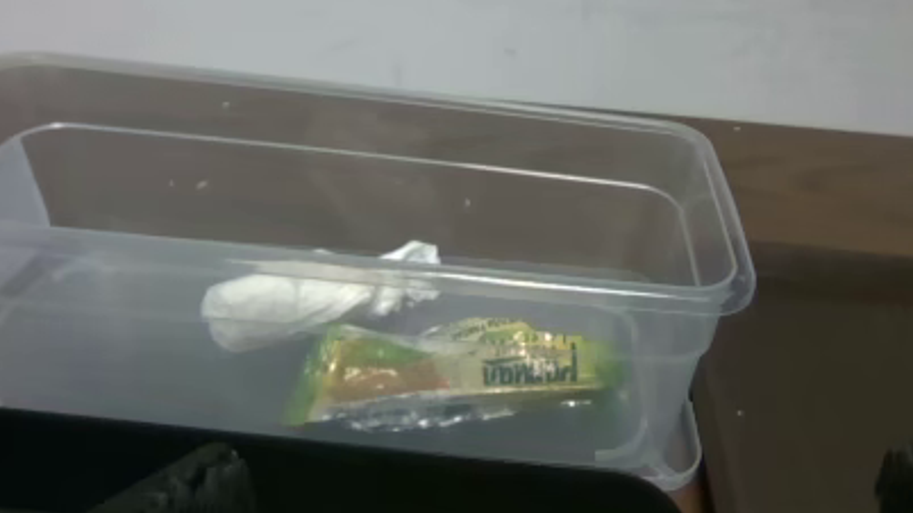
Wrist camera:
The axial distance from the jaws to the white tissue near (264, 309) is 5.5 in.
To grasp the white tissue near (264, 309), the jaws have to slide left.
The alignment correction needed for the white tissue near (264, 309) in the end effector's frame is 4.0 in to the left and 2.5 in down.
